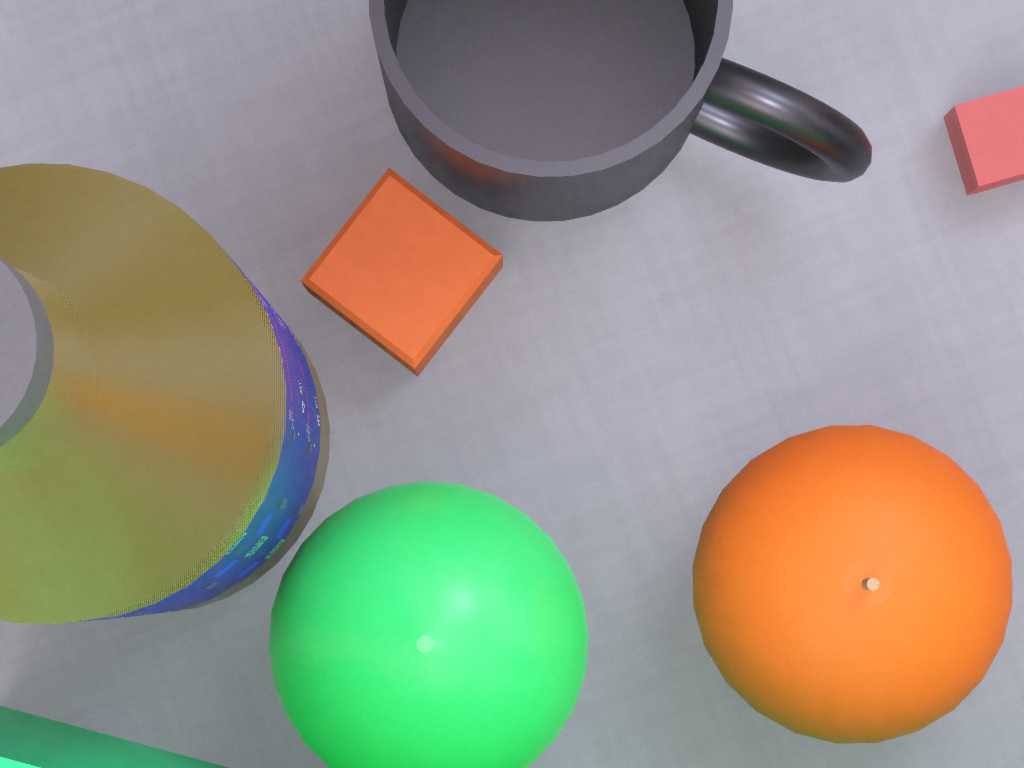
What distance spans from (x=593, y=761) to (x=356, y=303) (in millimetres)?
114

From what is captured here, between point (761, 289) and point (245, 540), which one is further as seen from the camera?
point (761, 289)

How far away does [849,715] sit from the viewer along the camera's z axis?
27.03 inches

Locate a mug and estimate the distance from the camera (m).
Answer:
[588, 100], 0.741 m

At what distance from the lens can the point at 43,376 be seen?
44.9 cm

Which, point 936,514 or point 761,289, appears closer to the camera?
point 936,514

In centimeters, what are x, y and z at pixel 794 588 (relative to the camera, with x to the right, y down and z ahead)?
(5.7, 4.1, 67.9)

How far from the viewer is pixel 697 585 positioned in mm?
702

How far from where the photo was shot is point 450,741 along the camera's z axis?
2.220ft

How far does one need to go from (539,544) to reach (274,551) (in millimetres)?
55

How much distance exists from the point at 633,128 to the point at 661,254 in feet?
0.09

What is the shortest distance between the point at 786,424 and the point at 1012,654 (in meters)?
0.07

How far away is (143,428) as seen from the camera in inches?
20.36

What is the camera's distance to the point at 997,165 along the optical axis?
726 mm

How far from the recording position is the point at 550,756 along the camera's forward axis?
2.416 ft

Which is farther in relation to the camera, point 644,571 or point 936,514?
point 644,571

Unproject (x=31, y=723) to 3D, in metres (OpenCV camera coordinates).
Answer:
(-0.101, 0.072, 0.711)

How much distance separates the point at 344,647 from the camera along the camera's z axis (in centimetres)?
67.5
